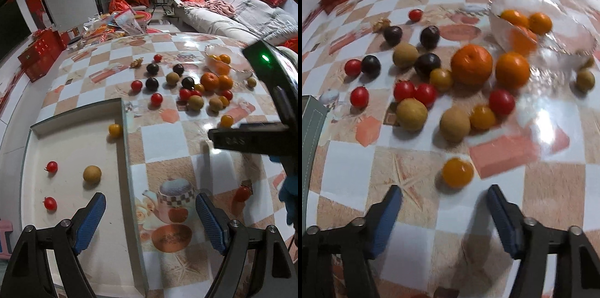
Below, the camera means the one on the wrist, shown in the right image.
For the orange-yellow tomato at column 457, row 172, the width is 0.022 m.
